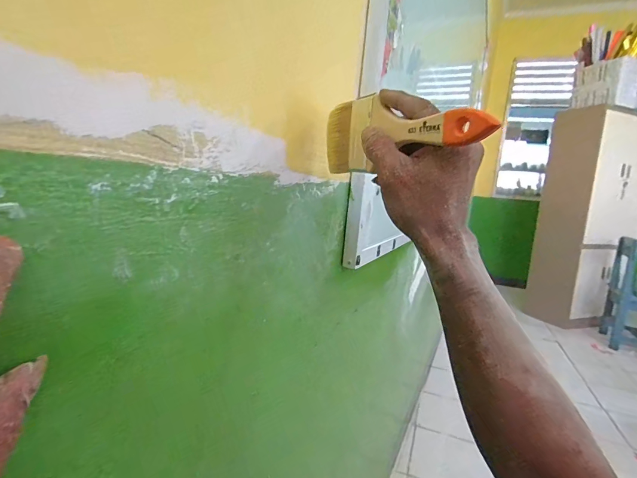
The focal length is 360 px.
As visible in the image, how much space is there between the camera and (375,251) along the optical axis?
0.635 metres

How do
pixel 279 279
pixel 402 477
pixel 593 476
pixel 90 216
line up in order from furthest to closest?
pixel 402 477, pixel 279 279, pixel 593 476, pixel 90 216

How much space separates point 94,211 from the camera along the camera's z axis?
19.4cm

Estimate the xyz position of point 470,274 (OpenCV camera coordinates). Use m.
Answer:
(0.123, 0.028, 0.288)

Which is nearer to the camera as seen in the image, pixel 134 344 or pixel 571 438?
pixel 134 344

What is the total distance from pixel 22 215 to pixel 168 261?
0.091 m

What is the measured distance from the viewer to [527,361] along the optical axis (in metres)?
0.289

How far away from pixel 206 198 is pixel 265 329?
168mm

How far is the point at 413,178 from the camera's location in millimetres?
281

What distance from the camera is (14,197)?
160mm

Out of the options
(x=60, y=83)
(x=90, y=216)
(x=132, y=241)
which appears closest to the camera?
(x=60, y=83)

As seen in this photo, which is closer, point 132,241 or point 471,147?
point 132,241

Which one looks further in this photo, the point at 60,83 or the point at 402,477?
the point at 402,477

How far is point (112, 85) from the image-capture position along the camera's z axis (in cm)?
19.2

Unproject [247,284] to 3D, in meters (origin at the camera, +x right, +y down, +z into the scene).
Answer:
(-0.066, 0.042, 0.332)

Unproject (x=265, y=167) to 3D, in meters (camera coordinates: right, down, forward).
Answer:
(-0.049, -0.066, 0.330)

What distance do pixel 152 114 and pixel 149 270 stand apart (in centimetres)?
9.7

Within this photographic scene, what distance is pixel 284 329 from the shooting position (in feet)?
1.344

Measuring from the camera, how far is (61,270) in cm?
18.4

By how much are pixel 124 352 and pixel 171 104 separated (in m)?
0.160

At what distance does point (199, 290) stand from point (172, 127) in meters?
0.121

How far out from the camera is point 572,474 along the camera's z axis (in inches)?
10.59

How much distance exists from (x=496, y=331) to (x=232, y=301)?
0.223m
